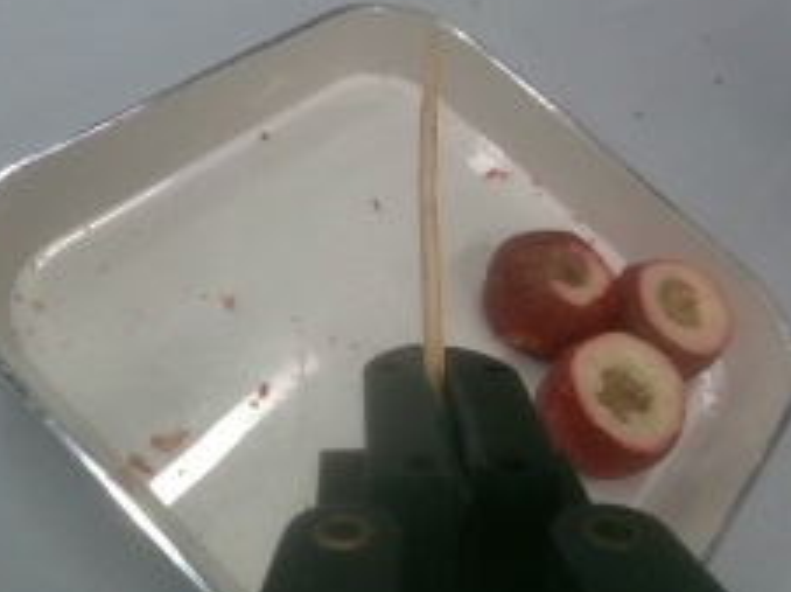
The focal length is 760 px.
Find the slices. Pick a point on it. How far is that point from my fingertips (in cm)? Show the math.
Where the fingertips would meet: at (425, 414), depth ≈ 11.4 cm
Slices: at (610, 341), depth ≈ 16.5 cm
Ahead = object depth - fingertip depth = 16.5 - 11.4 = 5.1 cm
Right of the fingertips ≈ 4.5 cm
Down from the fingertips ≈ -1.2 cm
Total distance = √(ahead² + right² + down²) = √(5.1² + 4.5² + (-1.2)²) = 6.9 cm
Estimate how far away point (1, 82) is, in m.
0.18
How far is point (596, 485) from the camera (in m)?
0.17
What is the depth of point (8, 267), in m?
0.15
